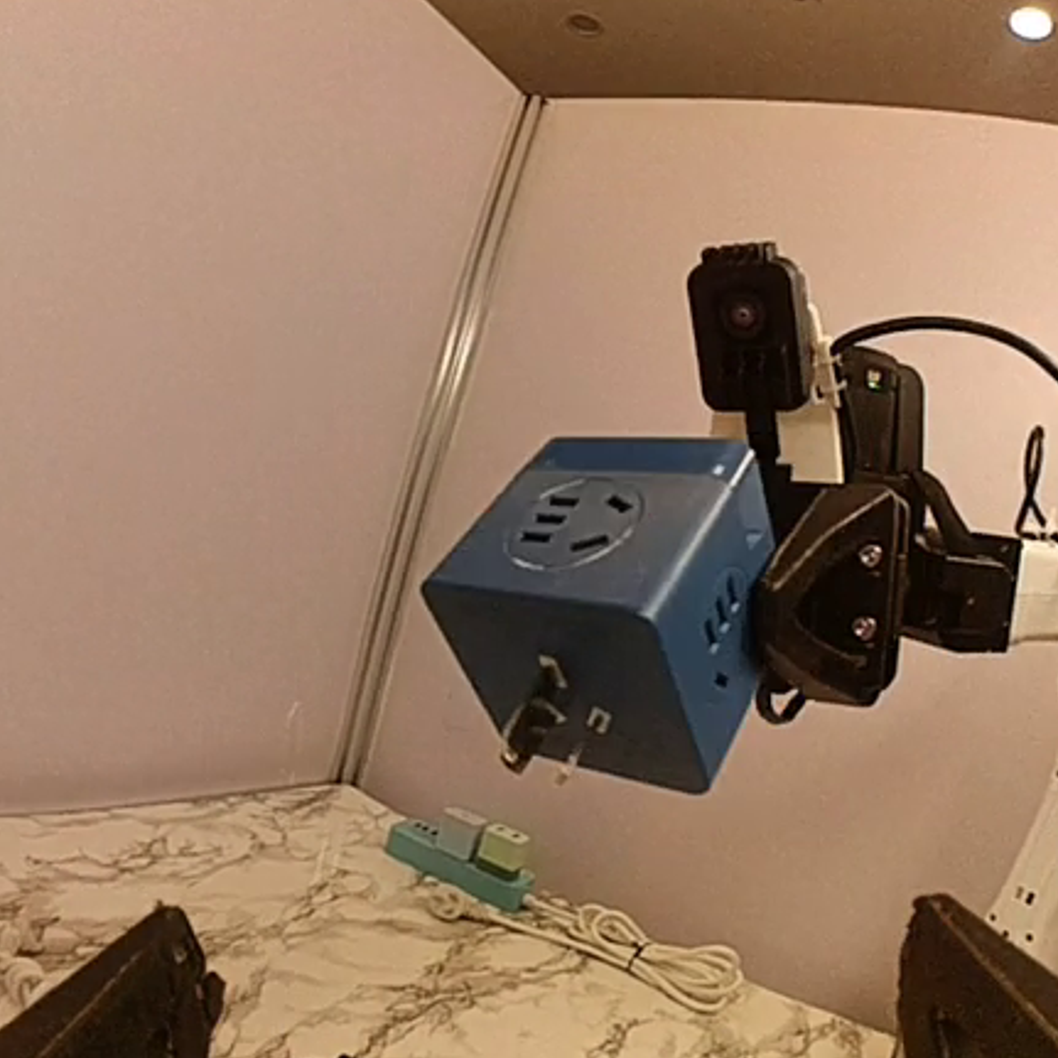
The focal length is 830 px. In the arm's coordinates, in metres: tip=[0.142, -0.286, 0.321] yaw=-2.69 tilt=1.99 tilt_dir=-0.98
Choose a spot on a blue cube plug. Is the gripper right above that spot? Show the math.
Blue cube plug: at (587, 605)
Spot straight below the gripper: below the image
Gap right in the image ≈ -0.005 m
Gap up in the image ≈ 0.066 m
Image right, in the arm's axes = (cos(yaw), sin(yaw)) = (cos(-2.69), sin(-2.69)) = (-0.900, -0.436)
Image up, in the arm's axes = (-sin(yaw), cos(yaw)) = (0.436, -0.900)
Move = gap right × image right + gap up × image up = -0.005 × (-0.900, -0.436) + 0.066 × (0.436, -0.900) = (0.033, -0.057) m
New position = tip + move = (0.142, -0.286) + (0.033, -0.057) = (0.175, -0.343) m
Length of the move = √(0.033² + (-0.057)²) = 0.066 m
Lined up (within 0.02 m)? 0.066 ≥ 0.02, so no
